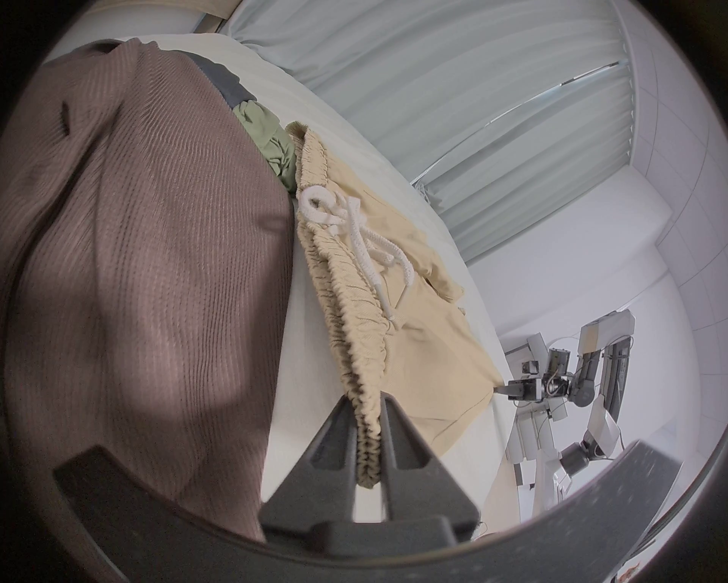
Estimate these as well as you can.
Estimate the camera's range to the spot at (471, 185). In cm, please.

roughly 128.0 cm

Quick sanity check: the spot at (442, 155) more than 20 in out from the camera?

yep

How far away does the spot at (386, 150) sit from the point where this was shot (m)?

roughly 1.053 m

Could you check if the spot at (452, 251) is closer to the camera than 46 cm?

nope

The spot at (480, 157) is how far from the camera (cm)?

roughly 107.0 cm

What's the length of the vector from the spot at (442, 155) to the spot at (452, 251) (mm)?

roughly 683 mm

